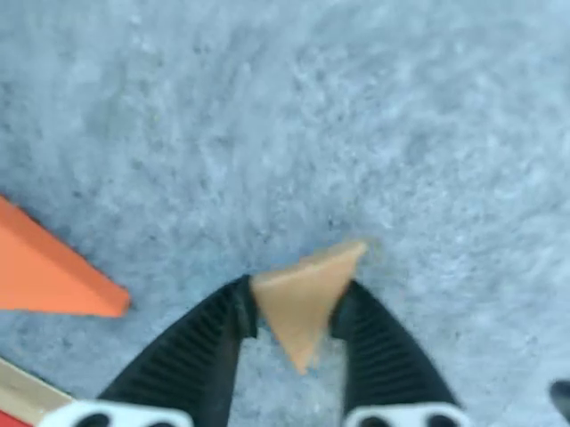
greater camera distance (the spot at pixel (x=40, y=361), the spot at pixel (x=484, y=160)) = The spot at pixel (x=40, y=361).
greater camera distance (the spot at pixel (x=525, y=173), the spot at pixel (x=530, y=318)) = The spot at pixel (x=530, y=318).
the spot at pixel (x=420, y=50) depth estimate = 91 mm.
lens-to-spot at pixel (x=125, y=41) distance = 90 mm.
